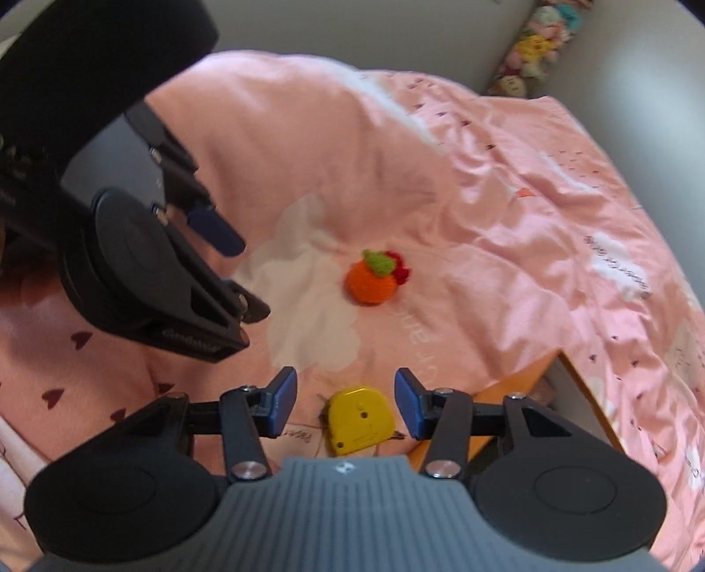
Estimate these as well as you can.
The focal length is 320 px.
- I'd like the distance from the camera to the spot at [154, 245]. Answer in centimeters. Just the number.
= 9.4
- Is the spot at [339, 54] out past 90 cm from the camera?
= Yep
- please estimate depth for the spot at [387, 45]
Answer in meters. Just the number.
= 1.173
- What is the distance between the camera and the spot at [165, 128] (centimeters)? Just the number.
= 14.4
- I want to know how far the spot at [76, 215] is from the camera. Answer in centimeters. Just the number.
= 6.1
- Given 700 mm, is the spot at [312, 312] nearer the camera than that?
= Yep
